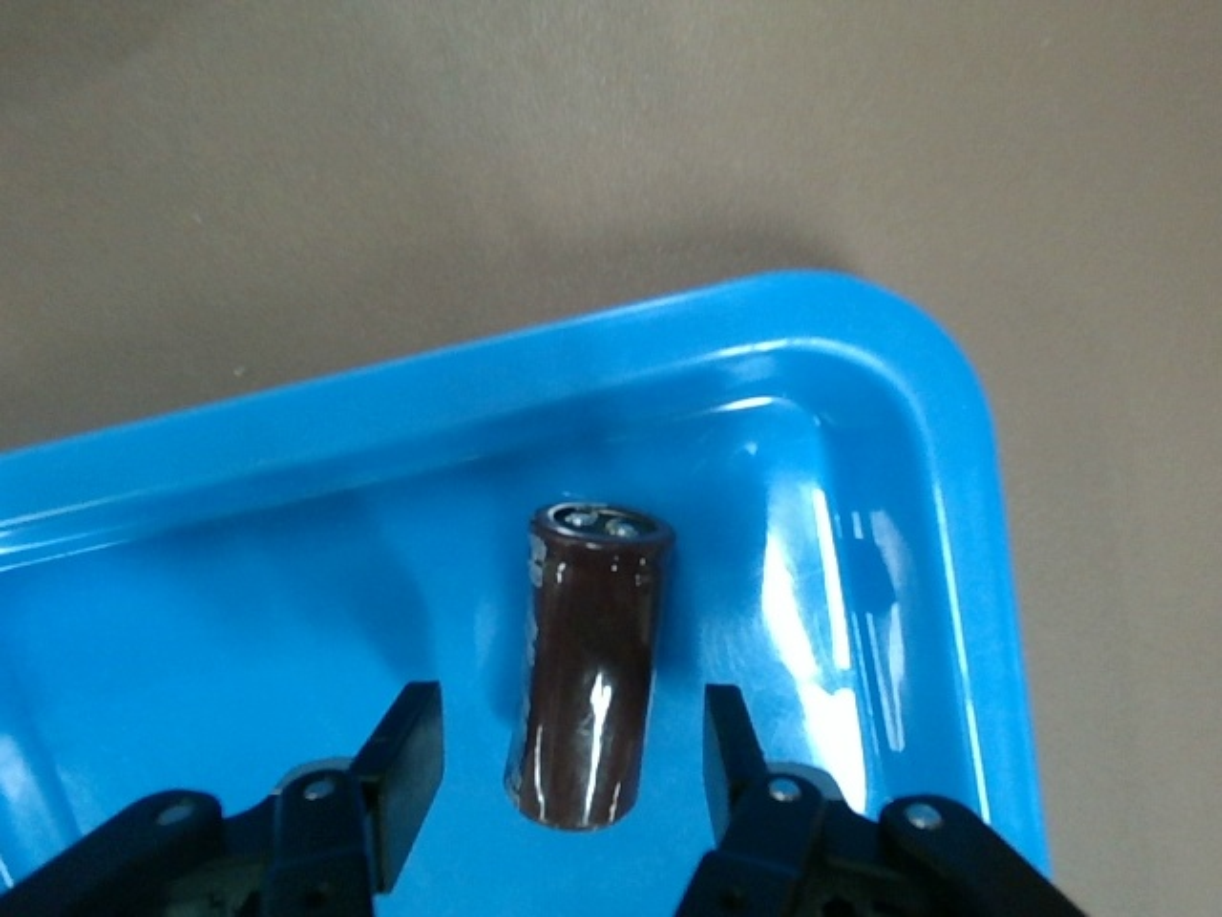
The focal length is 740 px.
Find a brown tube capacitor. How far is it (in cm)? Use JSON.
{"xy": [590, 665], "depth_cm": 13.8}
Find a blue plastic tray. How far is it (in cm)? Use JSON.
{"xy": [900, 411], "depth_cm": 13.4}
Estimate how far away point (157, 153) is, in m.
0.15
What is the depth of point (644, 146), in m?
0.15
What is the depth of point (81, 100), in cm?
15.0
